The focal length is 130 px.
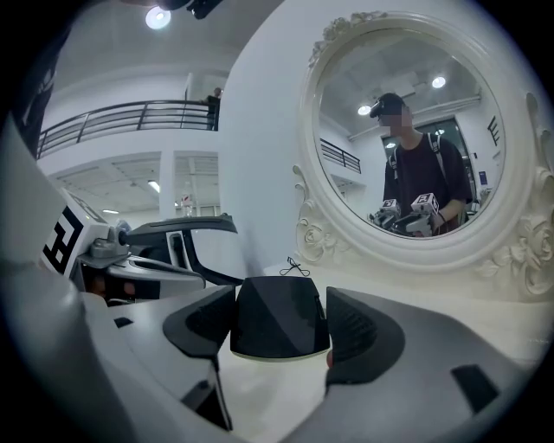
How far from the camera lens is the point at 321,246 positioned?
354 millimetres

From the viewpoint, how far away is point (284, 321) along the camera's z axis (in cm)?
7.7

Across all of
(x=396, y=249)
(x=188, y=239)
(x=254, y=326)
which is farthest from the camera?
(x=188, y=239)

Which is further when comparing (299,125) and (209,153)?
(209,153)

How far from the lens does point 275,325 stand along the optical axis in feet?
0.243

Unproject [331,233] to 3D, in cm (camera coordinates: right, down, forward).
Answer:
(13.5, 2.5, 33.4)

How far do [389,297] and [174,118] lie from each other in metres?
3.513

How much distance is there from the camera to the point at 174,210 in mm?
1732

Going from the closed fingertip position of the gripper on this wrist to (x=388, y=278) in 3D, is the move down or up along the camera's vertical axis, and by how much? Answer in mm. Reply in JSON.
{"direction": "down", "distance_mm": 59}

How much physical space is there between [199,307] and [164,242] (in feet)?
2.036

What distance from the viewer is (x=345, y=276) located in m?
0.298

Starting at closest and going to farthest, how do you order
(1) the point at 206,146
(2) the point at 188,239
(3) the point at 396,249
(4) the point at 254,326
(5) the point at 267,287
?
(4) the point at 254,326
(5) the point at 267,287
(3) the point at 396,249
(2) the point at 188,239
(1) the point at 206,146

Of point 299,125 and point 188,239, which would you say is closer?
point 299,125

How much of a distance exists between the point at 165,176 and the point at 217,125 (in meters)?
1.423

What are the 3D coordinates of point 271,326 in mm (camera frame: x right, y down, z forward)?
(-6, 68, 74)

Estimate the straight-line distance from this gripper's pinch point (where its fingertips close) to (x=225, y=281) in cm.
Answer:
61.6

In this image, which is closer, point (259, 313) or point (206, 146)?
point (259, 313)

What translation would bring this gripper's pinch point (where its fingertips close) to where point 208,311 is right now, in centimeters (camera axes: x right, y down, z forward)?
(-3.3, -0.4, -4.7)

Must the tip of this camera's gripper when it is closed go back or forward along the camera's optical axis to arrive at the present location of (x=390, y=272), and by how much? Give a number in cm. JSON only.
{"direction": "forward", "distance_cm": 10.2}

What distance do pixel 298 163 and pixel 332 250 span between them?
10.96 inches

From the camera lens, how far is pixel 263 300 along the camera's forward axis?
0.087 meters

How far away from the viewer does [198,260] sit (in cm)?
54.2

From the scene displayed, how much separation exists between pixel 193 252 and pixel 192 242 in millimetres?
44

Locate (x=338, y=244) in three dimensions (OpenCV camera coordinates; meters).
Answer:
(0.151, 0.053, 0.317)

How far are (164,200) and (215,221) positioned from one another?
5.867ft

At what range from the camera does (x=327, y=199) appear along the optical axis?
315mm

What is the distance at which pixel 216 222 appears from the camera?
2.106ft
